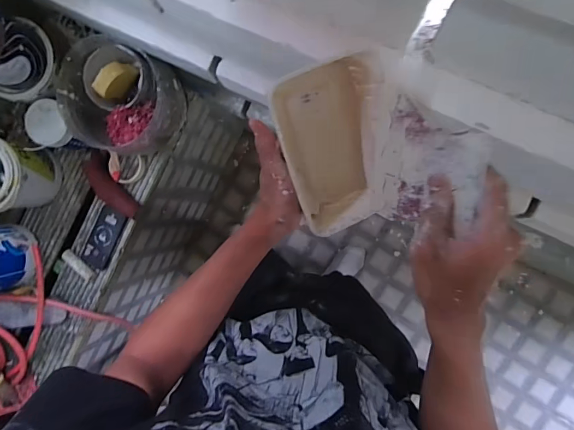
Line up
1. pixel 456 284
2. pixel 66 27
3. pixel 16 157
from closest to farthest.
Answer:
pixel 456 284 < pixel 16 157 < pixel 66 27

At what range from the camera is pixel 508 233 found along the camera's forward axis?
0.288m

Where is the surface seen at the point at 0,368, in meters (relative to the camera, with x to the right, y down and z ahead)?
(-0.727, 0.388, 0.965)

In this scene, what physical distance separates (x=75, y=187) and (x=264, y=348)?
0.844 metres

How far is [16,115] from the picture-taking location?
1021mm

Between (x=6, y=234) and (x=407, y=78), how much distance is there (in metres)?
1.003

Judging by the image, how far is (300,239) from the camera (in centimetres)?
148.9

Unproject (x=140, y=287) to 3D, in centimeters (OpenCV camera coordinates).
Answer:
(-46.6, 23.0, 122.8)

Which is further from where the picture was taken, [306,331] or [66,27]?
[66,27]

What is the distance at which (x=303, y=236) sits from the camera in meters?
1.491

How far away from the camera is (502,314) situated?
1430mm

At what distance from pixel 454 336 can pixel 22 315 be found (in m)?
1.067

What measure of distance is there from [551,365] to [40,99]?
5.684ft

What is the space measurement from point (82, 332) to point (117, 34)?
75.7 cm

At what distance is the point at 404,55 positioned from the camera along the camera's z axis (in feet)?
1.424

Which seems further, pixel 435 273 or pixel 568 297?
pixel 568 297

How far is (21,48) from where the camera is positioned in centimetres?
74.6

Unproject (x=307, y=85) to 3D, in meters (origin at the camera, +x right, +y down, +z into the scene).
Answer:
(0.019, -0.126, 0.384)

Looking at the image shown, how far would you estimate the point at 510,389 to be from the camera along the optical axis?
4.693ft

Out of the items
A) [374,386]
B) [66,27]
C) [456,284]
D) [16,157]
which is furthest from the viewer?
[66,27]

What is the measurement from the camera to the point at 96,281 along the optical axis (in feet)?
3.325

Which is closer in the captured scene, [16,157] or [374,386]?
[374,386]

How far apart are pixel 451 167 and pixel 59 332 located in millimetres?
1075
